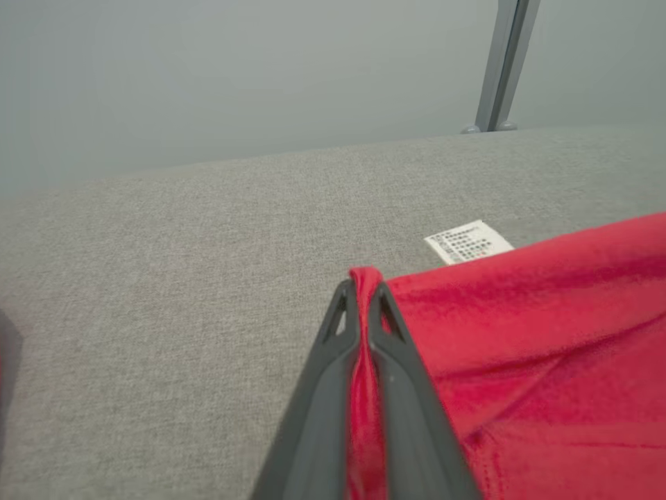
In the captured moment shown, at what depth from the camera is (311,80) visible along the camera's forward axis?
0.520 m

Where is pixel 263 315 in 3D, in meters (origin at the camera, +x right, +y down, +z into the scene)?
(-0.033, 0.032, 0.167)

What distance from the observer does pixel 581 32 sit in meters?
0.496

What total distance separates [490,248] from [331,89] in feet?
1.425

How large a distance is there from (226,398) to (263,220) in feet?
0.387

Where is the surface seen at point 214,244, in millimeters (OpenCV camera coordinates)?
(-70, -3, 212)

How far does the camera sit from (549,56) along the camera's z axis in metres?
0.520

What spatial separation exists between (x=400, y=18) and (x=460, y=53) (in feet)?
0.359

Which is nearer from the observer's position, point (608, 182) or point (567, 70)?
point (608, 182)

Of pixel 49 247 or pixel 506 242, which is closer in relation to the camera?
pixel 506 242

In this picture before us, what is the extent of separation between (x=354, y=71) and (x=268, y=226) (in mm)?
393

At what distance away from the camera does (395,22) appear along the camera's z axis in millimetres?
475

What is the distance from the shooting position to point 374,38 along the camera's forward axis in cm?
48.7

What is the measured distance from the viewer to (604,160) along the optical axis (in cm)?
25.0

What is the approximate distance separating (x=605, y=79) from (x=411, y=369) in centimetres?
73.6

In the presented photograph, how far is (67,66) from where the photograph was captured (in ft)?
1.598

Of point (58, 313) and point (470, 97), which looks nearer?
point (58, 313)

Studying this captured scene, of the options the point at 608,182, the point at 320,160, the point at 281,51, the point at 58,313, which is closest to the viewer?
the point at 58,313

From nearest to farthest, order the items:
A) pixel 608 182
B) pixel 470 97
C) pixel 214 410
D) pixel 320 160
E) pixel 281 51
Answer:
pixel 214 410, pixel 608 182, pixel 320 160, pixel 281 51, pixel 470 97

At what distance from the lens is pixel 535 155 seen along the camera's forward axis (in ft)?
0.868

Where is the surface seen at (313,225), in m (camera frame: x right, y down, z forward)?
(-0.012, -0.015, 0.216)

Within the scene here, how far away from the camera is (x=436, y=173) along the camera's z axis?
0.835ft

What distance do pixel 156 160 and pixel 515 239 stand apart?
0.573m
